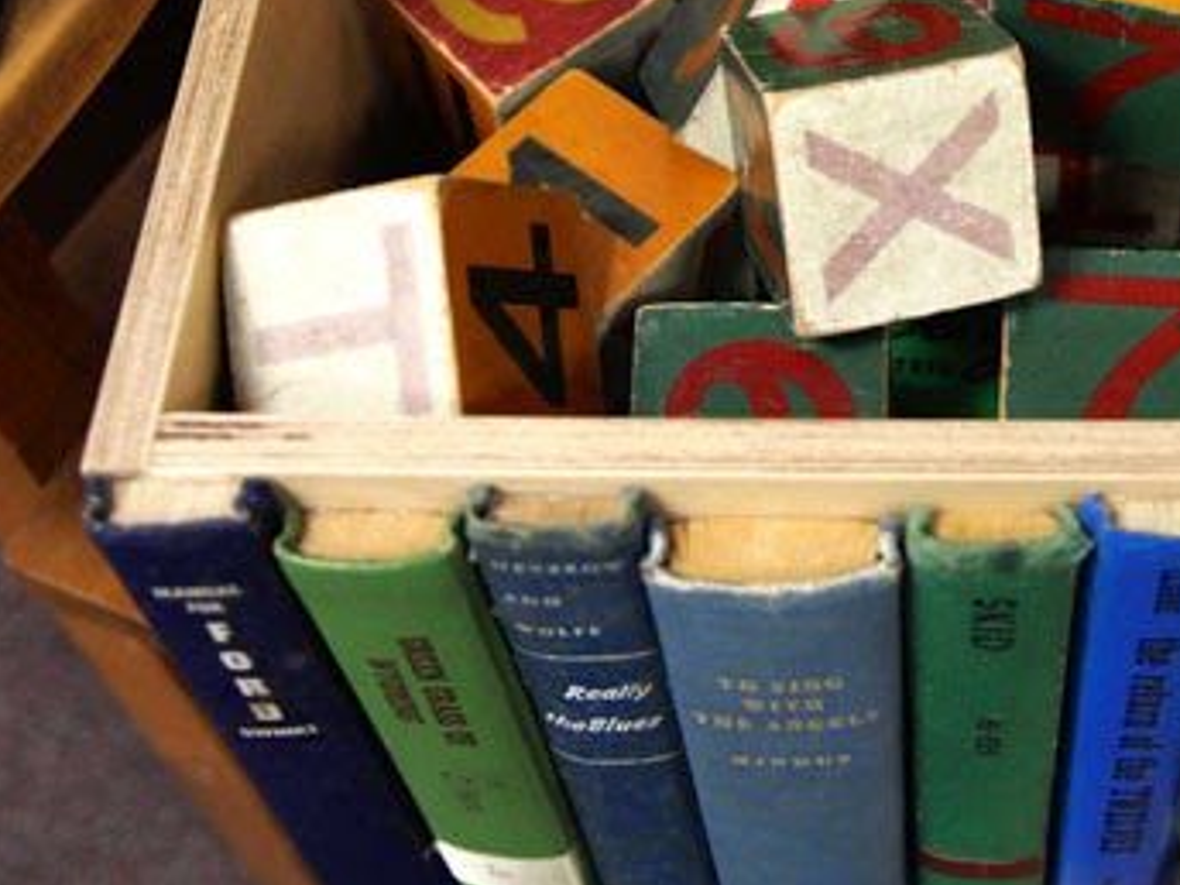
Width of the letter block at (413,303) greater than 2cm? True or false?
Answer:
true
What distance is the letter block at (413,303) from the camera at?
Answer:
roughly 0.478m
